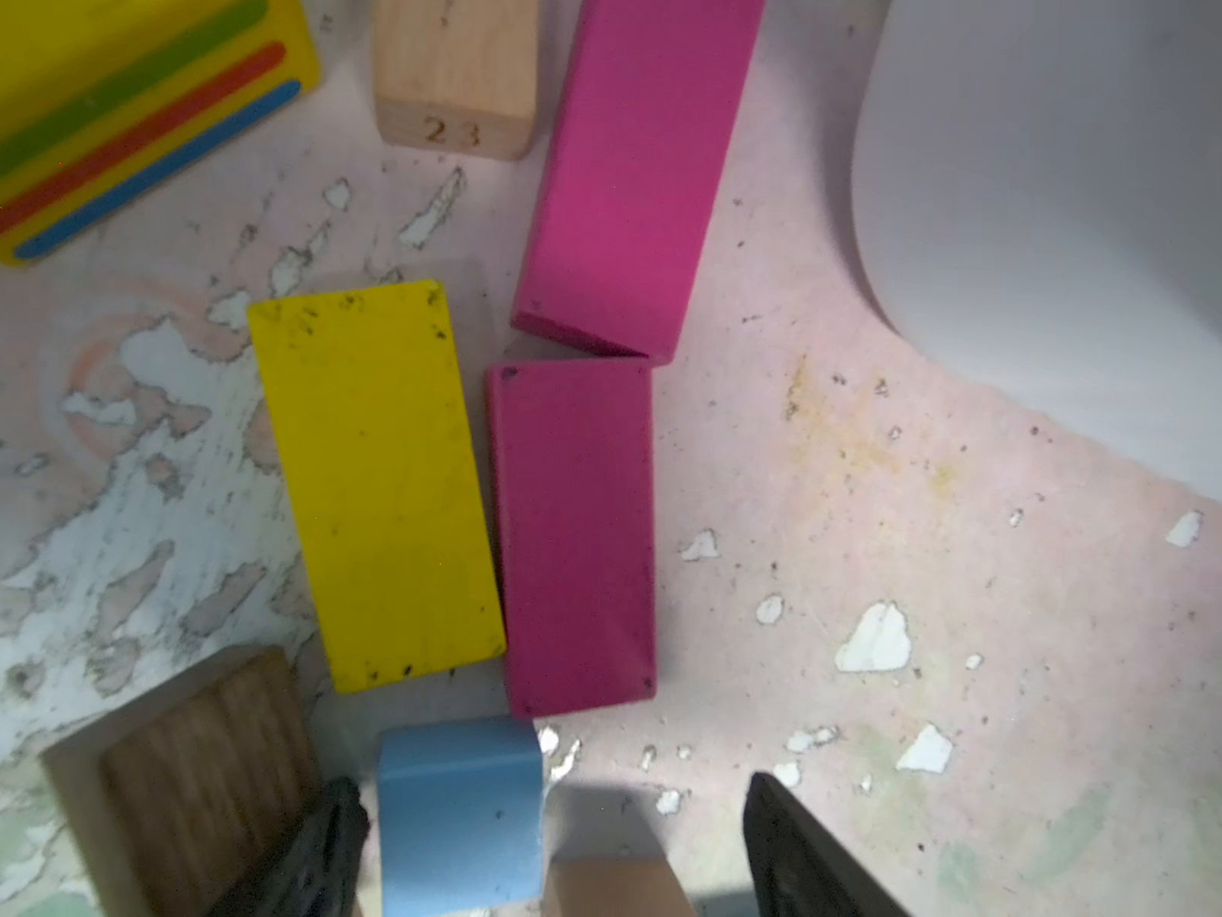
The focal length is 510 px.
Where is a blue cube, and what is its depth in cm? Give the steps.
Location: (457, 772)
Opposite edges: (379, 821), (542, 813)
Apparent size = sqrt((542 - 379)**2 + (821 - 813)**2) = 163 px
Physical size ~ 2.9 cm
Distance from the camera = focal length * physical size / apparent size = 510 * 2.9 / 163 = 9.1 cm
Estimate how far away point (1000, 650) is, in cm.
13.3
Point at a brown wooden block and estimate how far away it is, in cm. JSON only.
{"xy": [187, 778], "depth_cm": 7.5}
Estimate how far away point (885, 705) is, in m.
0.128
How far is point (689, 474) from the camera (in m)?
0.108
